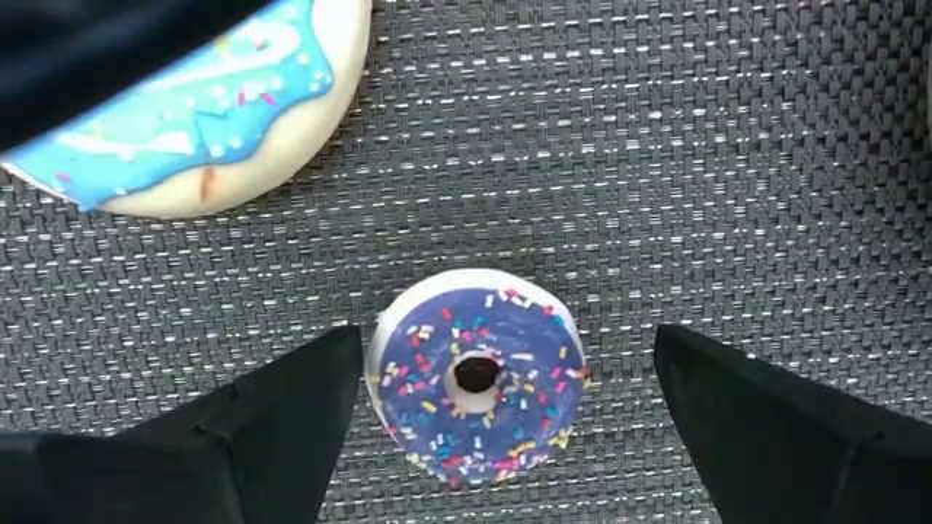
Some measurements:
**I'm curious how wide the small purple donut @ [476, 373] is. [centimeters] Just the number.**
4.7

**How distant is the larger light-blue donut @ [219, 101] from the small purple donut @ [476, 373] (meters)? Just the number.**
0.071

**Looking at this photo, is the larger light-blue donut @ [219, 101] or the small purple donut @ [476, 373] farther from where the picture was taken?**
small purple donut

